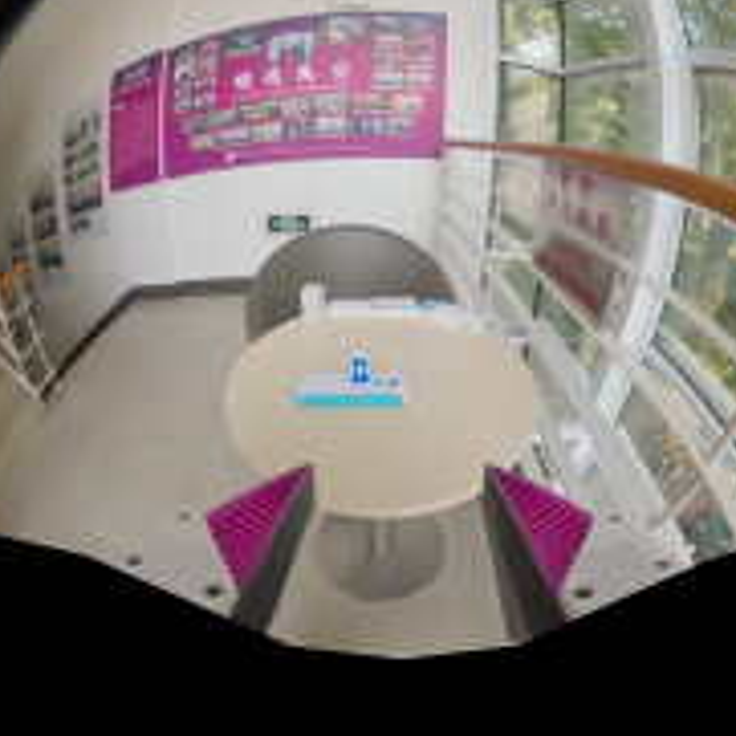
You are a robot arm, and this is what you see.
Tell me which of the grey chair at (x=339, y=278) and the wooden handrail at (x=640, y=176) is more distant from the lens.
(A) the wooden handrail
(B) the grey chair
B
Please estimate how far the grey chair at (x=339, y=278) lies from the round white table at (x=376, y=449).
(A) 0.14 meters
(B) 0.28 meters
(C) 1.06 meters
(D) 0.54 meters
C
Guess how far the round white table at (x=376, y=449) is from the lens.
(A) 0.07 meters
(B) 0.26 meters
(C) 0.13 meters
(D) 0.53 meters
D
From the camera's point of view, is the surface at (x=160, y=176) or the surface at (x=339, y=457) farther away?
(A) the surface at (x=339, y=457)
(B) the surface at (x=160, y=176)
B
Compute the depth of the surface at (x=335, y=79) in camera coordinates.
(A) 5.70 meters
(B) 3.91 meters
(C) 2.68 meters
(D) 1.84 meters
D
Roughly how far is the wooden handrail at (x=640, y=176) from the surface at (x=494, y=217) in the actual scene?
(A) 2.37 meters
(B) 1.38 meters
A
I'd like the distance from the camera to the surface at (x=587, y=156).
(A) 1.20 meters
(B) 0.78 meters
(C) 0.33 meters
(D) 0.51 meters
D
Which one is more in the foreground, the surface at (x=563, y=433) or the surface at (x=591, y=351)?
(A) the surface at (x=591, y=351)
(B) the surface at (x=563, y=433)
B
